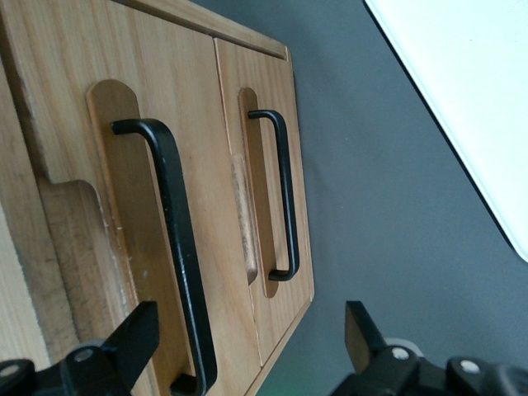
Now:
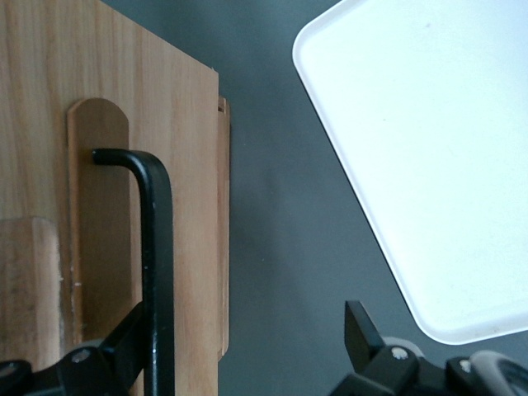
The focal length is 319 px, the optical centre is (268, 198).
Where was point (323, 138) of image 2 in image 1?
[398, 71]
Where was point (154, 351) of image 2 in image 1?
moved
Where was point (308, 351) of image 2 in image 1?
[396, 288]
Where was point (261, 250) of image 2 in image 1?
[339, 197]
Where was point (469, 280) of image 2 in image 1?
out of view
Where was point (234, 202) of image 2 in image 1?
[306, 153]
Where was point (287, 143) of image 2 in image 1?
[358, 83]
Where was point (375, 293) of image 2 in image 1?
[466, 225]
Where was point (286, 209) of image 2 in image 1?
[363, 153]
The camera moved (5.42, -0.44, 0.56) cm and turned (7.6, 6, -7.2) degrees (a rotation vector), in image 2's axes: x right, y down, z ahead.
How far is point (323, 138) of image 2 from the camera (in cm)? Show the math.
In image 1: (398, 71)
Lens distortion: small
With the camera's turn undone = (398, 71) rotated by (-7.6, -6, 7.2) degrees = (367, 135)
Disparity in x = 367 - 323 = 44 px
Pixels from centre = 367 - 268 = 99 px
Depth = (focal length * move right - pixels from centre * move ahead) / disparity = (319 * 5.42 - 99 * 0.56) / 44 = (1728.98 - 55.44) / 44 = 1673.54 / 44 = 38.0 cm
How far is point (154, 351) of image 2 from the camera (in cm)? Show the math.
In image 1: it moved, so can't triangulate
Estimated depth ≈ 12.4 cm
